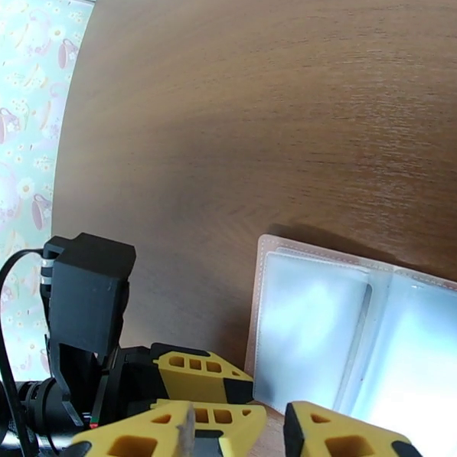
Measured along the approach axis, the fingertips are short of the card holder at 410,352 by 39 mm.
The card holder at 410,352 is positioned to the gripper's right.
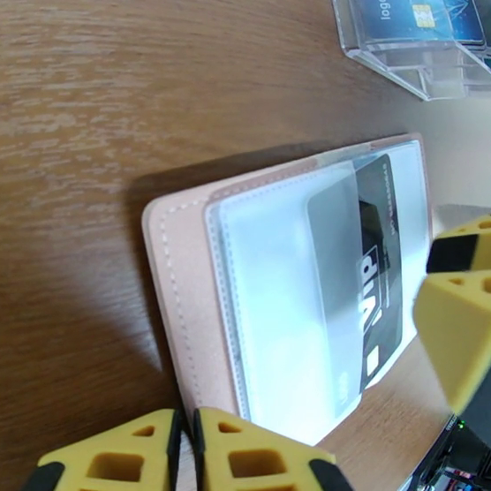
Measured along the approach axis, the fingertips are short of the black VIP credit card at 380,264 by 51 mm.
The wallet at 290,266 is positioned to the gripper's right.
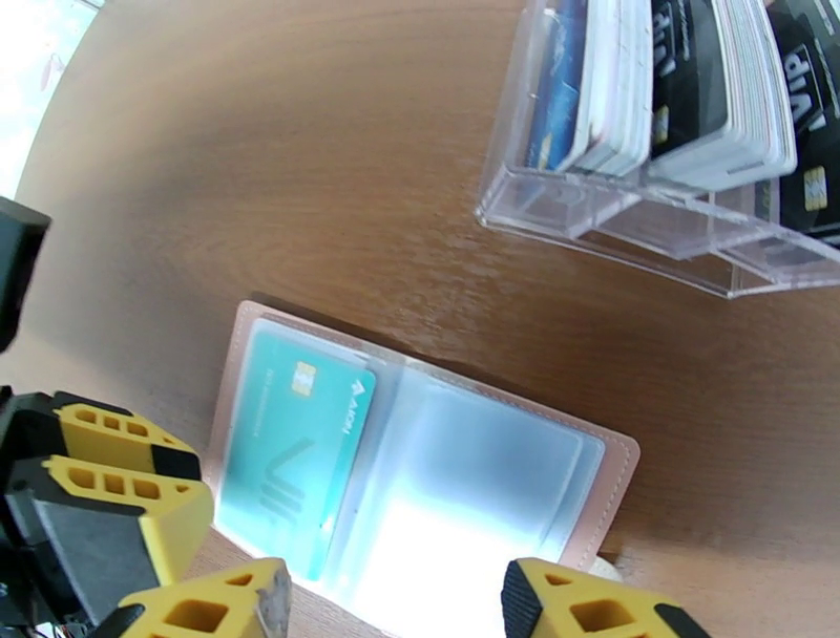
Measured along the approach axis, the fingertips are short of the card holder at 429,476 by 52 mm.
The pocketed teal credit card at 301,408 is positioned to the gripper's left.
